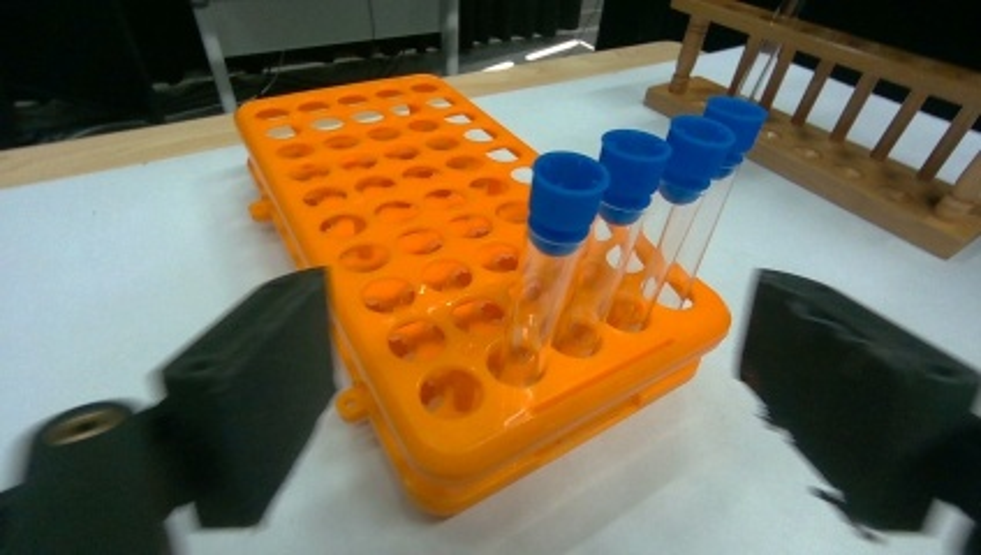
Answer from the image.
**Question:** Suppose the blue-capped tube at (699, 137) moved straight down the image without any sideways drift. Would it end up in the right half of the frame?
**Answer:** yes

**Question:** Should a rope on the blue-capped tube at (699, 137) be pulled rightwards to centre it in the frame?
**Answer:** no

